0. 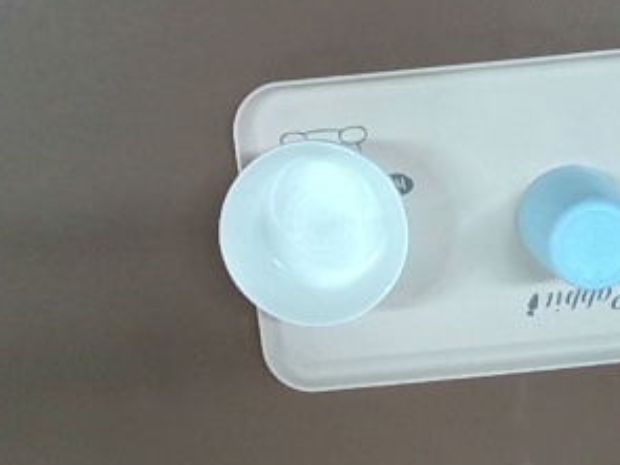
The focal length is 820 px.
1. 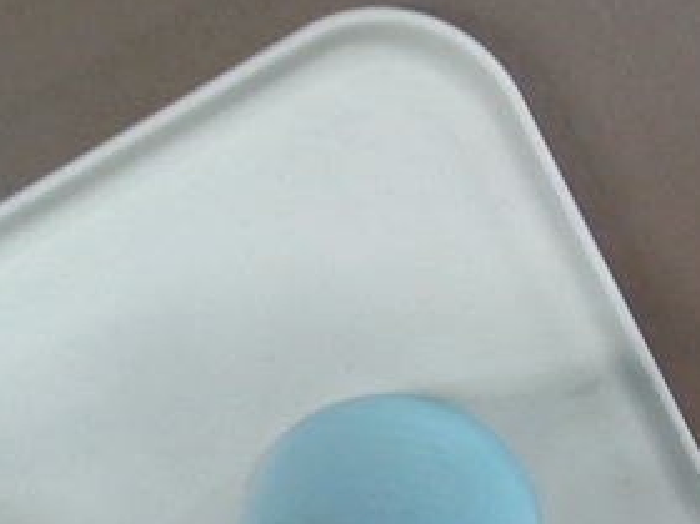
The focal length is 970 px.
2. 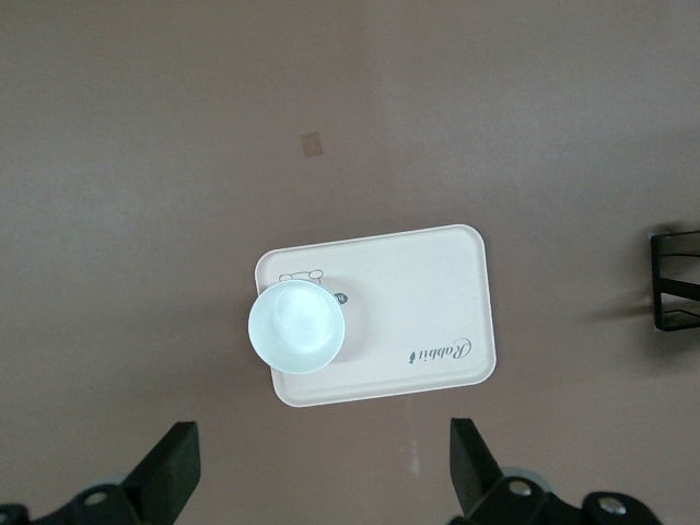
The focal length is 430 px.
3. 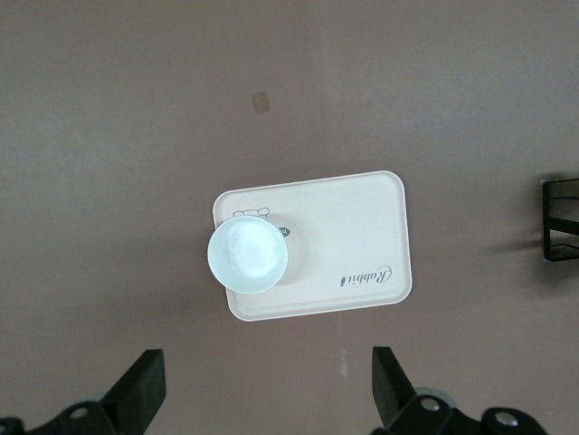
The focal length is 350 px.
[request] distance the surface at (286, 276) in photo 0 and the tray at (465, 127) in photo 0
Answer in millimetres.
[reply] ~158 millimetres
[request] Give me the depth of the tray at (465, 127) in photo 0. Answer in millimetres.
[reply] ~548 millimetres
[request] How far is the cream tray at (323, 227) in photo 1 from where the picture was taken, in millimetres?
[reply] ~233 millimetres
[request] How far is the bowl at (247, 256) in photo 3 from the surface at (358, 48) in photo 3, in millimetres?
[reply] ~365 millimetres
